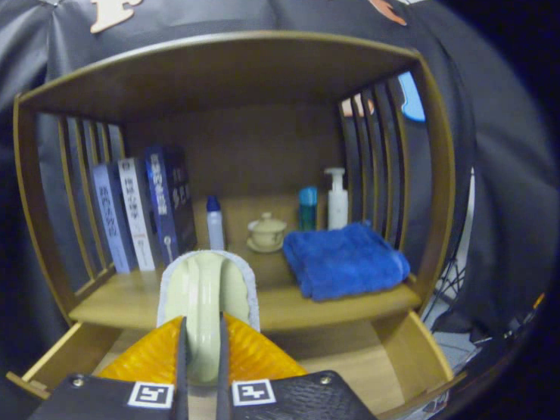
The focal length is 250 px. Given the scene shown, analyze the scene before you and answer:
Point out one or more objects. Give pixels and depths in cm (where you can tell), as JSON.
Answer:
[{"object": "books", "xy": [142, 210], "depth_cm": 40.0}, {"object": "pale green brush handle", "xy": [204, 297]}, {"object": "open drawer", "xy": [381, 365], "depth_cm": 30.5}, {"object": "bench", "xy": [290, 304], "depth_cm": 32.9}]

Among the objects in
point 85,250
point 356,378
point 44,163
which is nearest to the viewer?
point 356,378

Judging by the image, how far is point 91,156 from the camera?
36.1 centimetres

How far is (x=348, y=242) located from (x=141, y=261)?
39.3cm

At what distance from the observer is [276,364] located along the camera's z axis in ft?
0.260

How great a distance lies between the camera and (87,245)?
325mm

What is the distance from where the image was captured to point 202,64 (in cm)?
27.7

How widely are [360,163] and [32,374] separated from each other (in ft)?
2.322

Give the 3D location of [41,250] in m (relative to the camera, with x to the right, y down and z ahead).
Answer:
(-0.312, 0.060, 0.212)

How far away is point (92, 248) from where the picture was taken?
1.158ft

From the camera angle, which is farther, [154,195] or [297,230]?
[297,230]

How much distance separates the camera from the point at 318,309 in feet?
1.031

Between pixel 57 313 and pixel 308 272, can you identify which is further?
pixel 57 313

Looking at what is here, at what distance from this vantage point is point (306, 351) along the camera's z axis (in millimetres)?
355

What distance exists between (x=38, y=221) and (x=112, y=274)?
0.216 m

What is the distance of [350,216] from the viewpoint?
0.582 meters

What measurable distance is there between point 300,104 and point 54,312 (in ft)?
3.356

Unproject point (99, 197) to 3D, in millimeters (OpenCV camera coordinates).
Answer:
(-325, -33, 367)
